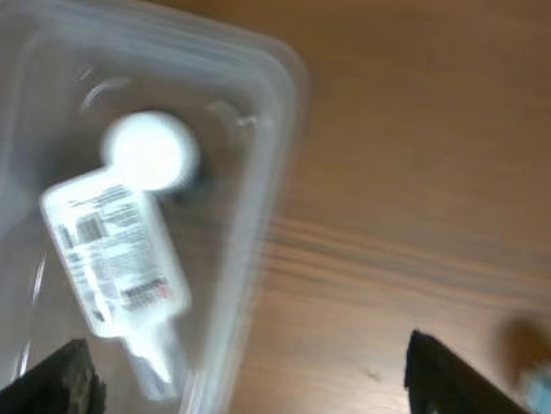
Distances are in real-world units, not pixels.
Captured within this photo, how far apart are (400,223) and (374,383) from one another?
109 mm

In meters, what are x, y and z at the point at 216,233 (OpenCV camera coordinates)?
(-0.038, 0.017, 0.284)

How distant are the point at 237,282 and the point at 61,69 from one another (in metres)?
0.17

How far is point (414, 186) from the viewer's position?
0.961ft

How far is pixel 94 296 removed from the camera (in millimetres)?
248

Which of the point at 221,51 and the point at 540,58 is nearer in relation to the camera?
the point at 221,51

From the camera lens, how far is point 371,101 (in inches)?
11.18

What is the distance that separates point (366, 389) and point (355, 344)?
33 millimetres

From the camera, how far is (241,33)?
27.1cm

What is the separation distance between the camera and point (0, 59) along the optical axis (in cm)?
17.2

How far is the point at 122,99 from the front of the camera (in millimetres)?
268

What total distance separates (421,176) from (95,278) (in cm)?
20.9

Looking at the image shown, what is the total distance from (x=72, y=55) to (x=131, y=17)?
0.11 metres

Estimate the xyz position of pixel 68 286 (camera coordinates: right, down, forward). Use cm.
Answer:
(-13.5, 5.2, 27.9)

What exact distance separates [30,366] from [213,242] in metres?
0.15

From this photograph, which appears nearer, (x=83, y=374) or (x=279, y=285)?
(x=83, y=374)

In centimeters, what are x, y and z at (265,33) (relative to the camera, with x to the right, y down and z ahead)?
(-0.6, -10.6, 27.3)

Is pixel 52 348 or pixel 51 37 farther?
pixel 52 348

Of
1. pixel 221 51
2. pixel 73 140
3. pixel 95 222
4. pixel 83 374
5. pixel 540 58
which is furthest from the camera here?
pixel 540 58

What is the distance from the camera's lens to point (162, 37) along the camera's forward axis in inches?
6.98

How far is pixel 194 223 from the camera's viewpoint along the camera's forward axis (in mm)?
282

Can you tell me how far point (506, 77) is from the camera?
29.1cm

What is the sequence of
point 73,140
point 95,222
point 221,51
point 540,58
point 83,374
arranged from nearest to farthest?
point 83,374, point 221,51, point 95,222, point 73,140, point 540,58
